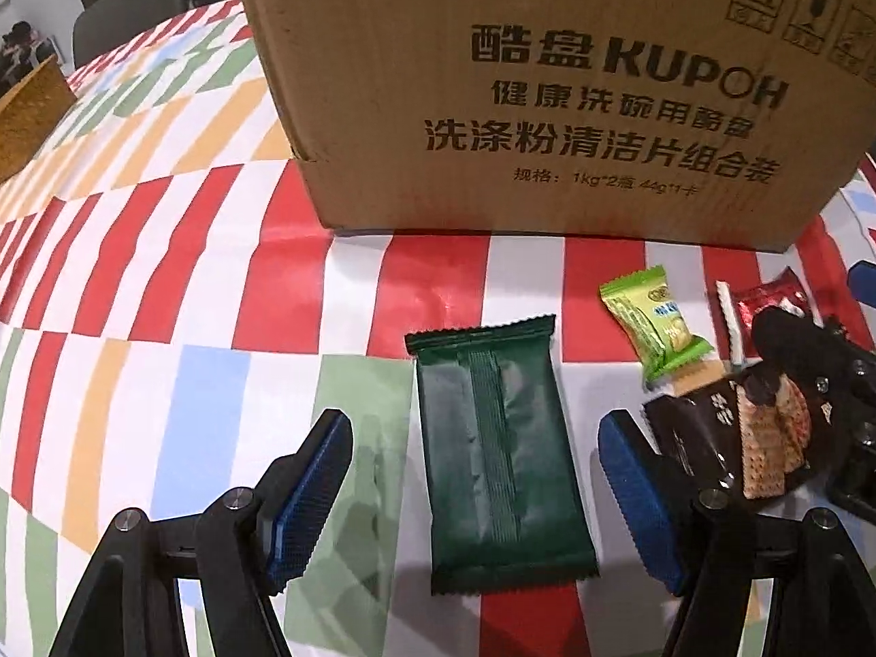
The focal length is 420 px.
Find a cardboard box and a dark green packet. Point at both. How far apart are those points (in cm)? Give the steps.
Cardboard box: at (493, 36), depth ≈ 9.8 cm
Dark green packet: at (508, 521), depth ≈ 11.8 cm
Offset across the image ≈ 14.1 cm
Depth offset = 11.8 - 9.8 = 2.0 cm
Distance = √(offset across the image² + depth offset²) = √(14.1² + 2.0²) = 14.2 cm
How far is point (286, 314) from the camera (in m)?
0.164
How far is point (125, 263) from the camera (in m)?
0.181
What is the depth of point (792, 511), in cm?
11.8
